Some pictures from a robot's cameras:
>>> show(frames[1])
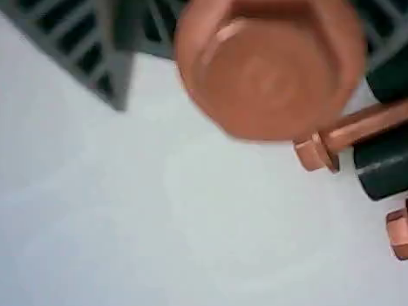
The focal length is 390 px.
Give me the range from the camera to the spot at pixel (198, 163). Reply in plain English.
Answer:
Along the camera's viewing axis, the spot at pixel (198, 163) is 28.3 cm out.
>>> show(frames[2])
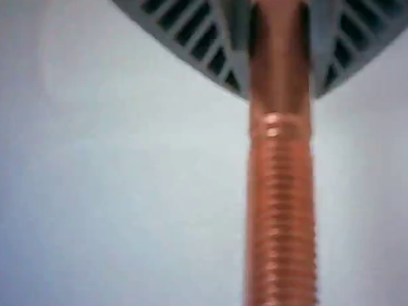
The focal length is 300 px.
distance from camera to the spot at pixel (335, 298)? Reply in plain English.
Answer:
The depth of the spot at pixel (335, 298) is 24.9 cm.
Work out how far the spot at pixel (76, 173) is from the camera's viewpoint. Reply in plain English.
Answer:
The camera is separated from the spot at pixel (76, 173) by 17.5 cm.
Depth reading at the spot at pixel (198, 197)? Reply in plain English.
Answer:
The estimated depth of the spot at pixel (198, 197) from the camera is 19.3 cm.
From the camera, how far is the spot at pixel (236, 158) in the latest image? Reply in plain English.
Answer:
Measured from the camera, the spot at pixel (236, 158) in the latest image is 18.5 cm away.
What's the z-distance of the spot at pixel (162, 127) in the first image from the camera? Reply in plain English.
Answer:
The distance between the lens and the spot at pixel (162, 127) in the first image is 28.5 cm.
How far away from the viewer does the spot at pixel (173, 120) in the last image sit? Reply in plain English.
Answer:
The distance from the camera to the spot at pixel (173, 120) in the last image comes out to 16.9 cm.
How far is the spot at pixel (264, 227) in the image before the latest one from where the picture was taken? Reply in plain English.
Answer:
Measured from the camera, the spot at pixel (264, 227) in the image before the latest one is 28.0 cm away.
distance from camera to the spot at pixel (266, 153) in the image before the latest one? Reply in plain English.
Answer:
The distance from the camera to the spot at pixel (266, 153) in the image before the latest one is 29.9 cm.
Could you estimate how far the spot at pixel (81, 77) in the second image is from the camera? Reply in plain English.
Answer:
The distance from the camera to the spot at pixel (81, 77) in the second image comes out to 15.7 cm.
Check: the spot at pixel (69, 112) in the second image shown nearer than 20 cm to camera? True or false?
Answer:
True.
